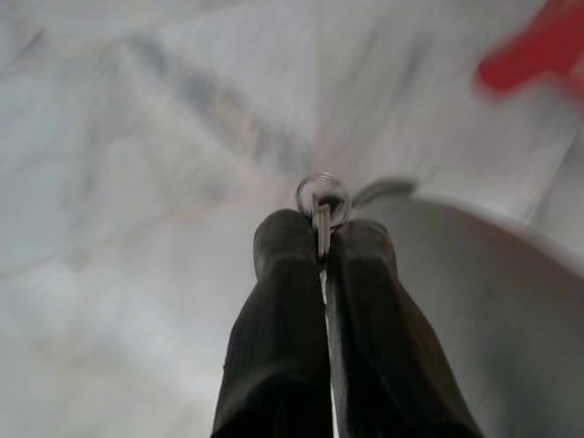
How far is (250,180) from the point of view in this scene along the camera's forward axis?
0.63 meters

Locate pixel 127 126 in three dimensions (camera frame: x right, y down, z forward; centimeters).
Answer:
(-29.0, -16.1, 63.4)

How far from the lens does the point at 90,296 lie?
63.6 centimetres

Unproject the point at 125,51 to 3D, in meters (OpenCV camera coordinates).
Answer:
(-0.294, -0.291, 0.634)

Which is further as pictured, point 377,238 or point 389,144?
point 389,144

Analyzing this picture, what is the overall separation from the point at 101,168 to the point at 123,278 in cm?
19.5

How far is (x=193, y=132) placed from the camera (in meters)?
0.63

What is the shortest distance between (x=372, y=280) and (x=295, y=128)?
0.59 m

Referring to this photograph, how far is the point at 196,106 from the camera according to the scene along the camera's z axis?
2.078 ft

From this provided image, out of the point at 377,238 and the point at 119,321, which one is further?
the point at 119,321

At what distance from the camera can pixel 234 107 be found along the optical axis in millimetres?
633

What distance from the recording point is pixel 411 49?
0.63 metres

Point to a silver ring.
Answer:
(321,203)

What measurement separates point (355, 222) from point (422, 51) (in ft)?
2.13

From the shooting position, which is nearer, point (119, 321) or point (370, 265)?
point (370, 265)

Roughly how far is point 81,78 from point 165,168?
215 millimetres

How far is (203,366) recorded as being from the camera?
0.63 metres

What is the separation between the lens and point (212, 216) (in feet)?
2.08
